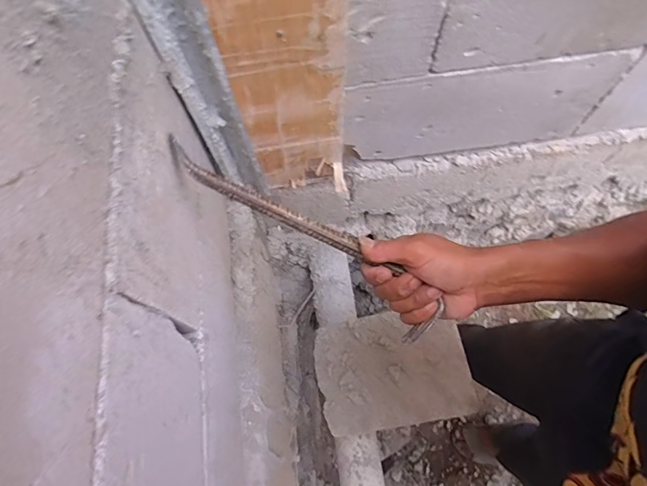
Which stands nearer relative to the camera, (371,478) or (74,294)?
(74,294)

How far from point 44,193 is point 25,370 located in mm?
83

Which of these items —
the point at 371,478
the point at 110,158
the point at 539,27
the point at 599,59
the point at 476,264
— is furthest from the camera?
the point at 371,478

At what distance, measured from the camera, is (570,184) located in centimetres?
91.0

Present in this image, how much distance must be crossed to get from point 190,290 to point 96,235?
0.600ft

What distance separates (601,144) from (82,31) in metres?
0.822

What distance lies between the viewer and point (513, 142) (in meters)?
0.738

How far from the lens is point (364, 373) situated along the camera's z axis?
76.2 cm

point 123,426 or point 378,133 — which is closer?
point 123,426

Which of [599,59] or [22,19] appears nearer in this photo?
[22,19]

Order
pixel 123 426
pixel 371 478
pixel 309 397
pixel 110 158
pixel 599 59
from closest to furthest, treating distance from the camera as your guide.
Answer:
pixel 123 426, pixel 110 158, pixel 599 59, pixel 371 478, pixel 309 397

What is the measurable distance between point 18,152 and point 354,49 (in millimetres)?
388

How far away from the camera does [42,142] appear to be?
20.3cm

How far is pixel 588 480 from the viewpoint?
34.3cm

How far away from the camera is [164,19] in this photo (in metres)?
0.374

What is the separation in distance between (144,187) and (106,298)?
108 mm

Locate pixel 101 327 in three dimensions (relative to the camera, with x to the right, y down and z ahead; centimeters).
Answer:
(-12.9, 4.9, 23.9)

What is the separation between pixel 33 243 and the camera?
0.187 meters

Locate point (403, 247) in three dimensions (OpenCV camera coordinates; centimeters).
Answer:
(7.1, 0.4, 36.5)

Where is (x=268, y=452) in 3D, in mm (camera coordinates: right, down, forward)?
(-80, 305, 604)

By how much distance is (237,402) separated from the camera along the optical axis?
0.583 m

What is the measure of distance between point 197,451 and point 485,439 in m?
1.137

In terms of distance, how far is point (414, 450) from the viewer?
1.342 metres
